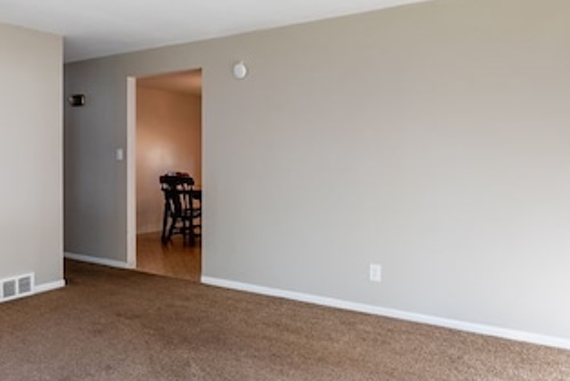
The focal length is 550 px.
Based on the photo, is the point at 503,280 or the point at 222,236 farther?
the point at 222,236

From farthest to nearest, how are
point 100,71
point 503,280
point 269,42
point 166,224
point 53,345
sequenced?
1. point 166,224
2. point 100,71
3. point 269,42
4. point 503,280
5. point 53,345

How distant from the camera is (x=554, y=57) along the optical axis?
3.71 meters

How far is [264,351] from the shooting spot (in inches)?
132

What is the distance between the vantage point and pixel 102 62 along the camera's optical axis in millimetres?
5597

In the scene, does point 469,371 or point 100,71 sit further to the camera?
point 100,71

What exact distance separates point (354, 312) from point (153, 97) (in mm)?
5239

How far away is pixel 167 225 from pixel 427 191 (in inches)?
202

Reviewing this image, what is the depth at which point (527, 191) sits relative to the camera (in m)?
3.84

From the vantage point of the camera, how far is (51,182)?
460 cm

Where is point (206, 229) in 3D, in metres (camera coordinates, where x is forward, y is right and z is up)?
(5.03, -0.74, -0.36)

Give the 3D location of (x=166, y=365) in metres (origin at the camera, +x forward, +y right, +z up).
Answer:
(3.02, -0.67, -0.98)

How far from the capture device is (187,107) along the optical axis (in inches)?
352

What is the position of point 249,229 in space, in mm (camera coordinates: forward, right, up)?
(4821, -329, -338)

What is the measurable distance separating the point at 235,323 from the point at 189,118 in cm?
567

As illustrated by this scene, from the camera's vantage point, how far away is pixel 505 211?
3.90 m

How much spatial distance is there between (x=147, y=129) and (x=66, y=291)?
406 cm

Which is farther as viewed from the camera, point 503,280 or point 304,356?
point 503,280

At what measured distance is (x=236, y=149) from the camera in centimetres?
485

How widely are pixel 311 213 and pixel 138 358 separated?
195 cm

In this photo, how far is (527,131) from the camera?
12.5 ft

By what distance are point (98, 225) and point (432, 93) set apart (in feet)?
11.8

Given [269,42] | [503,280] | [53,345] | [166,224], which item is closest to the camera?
[53,345]
